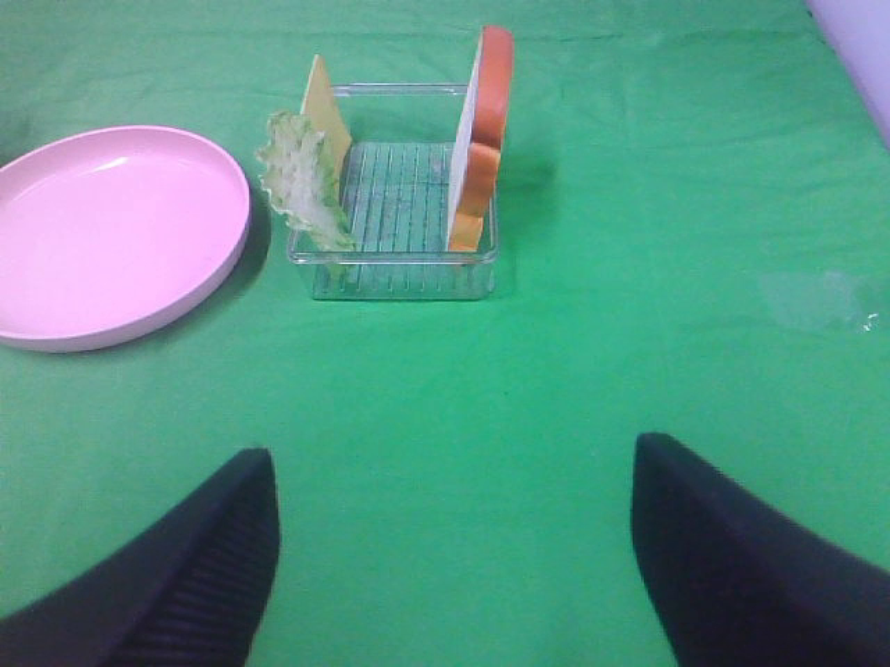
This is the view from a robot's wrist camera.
the bread slice at column 474, row 159 distance from fingertips (m): 0.319
